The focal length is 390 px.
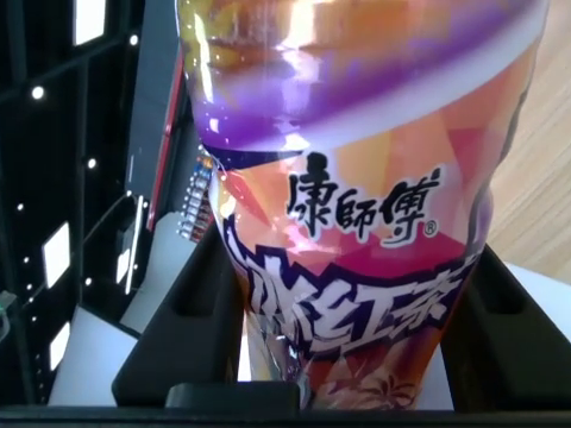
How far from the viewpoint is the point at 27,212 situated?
10.586 ft

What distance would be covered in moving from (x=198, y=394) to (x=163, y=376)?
11 mm

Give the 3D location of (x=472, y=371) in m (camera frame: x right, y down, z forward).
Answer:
(0.039, 0.033, 0.079)

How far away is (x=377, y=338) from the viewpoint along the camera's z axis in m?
0.077

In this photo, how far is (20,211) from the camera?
3.161 m

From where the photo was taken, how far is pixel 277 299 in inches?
3.03

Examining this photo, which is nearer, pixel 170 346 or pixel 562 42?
pixel 170 346

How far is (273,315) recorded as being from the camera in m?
0.081

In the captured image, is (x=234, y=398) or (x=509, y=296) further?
(x=509, y=296)

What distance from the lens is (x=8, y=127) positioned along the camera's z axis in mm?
2784

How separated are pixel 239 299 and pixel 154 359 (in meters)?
0.022

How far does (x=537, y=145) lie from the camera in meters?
0.257

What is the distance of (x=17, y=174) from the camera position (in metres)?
2.990

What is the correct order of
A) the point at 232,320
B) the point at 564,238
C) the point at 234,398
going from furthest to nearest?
1. the point at 564,238
2. the point at 232,320
3. the point at 234,398

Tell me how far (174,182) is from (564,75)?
2.183m

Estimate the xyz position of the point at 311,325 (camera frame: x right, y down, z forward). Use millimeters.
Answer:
(5, 22, 77)

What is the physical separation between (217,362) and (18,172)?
139.16 inches

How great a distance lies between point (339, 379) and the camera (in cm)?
8.4

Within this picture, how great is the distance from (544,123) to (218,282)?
0.268 m

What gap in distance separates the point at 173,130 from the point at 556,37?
1936mm

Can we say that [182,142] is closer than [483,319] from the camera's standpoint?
No

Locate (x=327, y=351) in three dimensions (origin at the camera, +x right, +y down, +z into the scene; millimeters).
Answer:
(9, 28, 80)

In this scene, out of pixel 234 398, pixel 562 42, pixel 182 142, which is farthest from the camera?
pixel 182 142
